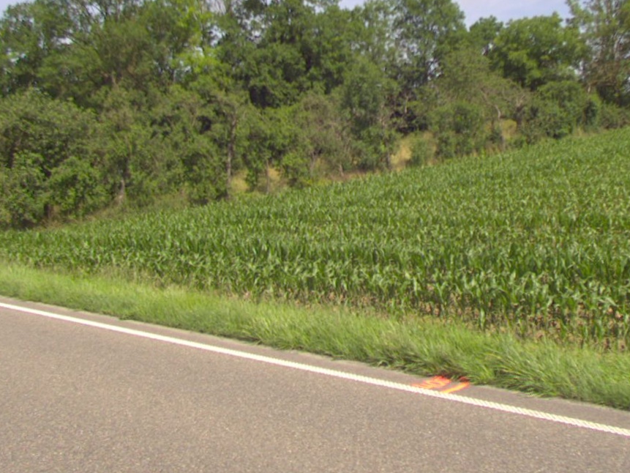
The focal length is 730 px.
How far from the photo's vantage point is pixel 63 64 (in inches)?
2468

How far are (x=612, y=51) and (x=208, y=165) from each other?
41298 mm

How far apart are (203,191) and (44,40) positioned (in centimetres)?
3371

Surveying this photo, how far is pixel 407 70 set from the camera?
221ft

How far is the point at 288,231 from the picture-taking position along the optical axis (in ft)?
81.9

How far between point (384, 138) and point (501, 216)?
2530 centimetres

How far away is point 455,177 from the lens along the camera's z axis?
126ft

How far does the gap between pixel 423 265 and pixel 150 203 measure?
25.0 meters

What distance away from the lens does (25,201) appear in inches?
1358

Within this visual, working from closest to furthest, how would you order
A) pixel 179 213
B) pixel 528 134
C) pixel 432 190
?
pixel 432 190, pixel 179 213, pixel 528 134

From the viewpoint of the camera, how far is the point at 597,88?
64771mm

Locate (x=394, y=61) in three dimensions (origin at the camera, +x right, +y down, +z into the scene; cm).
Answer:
(742, -1579, 6702)

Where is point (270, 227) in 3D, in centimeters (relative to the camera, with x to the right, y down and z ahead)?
(-147, -32, 2437)

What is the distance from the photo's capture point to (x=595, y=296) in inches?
455

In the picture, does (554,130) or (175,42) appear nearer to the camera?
(554,130)

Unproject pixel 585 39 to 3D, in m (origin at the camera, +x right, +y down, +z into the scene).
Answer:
(23.02, -16.33, 60.91)

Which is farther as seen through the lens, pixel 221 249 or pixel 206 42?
pixel 206 42

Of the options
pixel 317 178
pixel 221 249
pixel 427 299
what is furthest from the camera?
pixel 317 178

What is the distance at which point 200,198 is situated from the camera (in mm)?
39343

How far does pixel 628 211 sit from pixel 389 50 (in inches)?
1907

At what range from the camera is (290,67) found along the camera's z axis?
62.1 meters

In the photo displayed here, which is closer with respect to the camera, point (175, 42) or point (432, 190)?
point (432, 190)

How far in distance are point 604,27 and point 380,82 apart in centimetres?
2584
